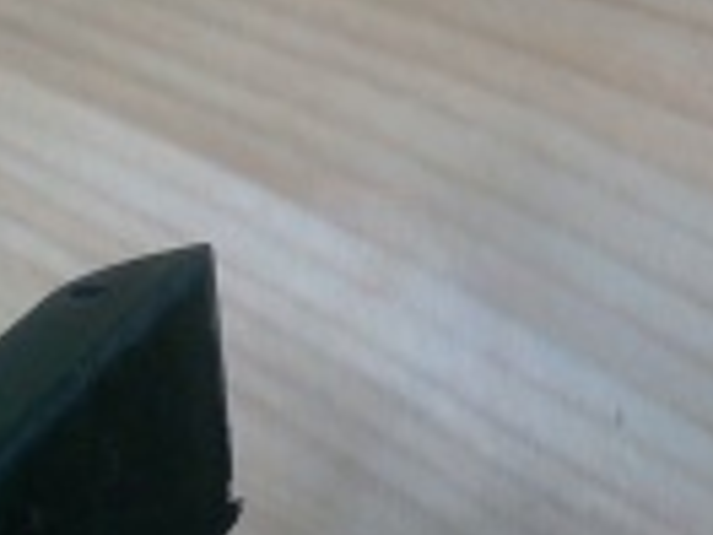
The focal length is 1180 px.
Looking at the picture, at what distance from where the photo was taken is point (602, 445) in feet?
0.426

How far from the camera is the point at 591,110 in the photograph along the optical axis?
0.518 ft

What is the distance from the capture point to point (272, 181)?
161 mm

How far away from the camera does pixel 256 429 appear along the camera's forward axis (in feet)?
0.459

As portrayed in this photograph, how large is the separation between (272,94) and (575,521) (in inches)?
3.02

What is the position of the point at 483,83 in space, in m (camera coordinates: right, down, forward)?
(0.018, -0.026, 0.164)

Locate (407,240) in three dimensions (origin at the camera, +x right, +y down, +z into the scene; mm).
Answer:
(7, -3, 151)

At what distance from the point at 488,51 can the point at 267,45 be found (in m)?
0.032

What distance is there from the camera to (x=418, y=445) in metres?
0.135

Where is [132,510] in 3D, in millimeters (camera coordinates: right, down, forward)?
(-14, 16, 81)

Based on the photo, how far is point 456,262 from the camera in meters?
0.148

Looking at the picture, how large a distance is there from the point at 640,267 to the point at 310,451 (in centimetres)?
4.5

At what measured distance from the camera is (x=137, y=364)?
0.267 feet

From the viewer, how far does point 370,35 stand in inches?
6.82

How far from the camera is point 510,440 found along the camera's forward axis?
132 mm

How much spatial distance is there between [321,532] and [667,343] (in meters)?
0.045

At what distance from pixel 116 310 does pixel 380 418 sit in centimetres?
5.9
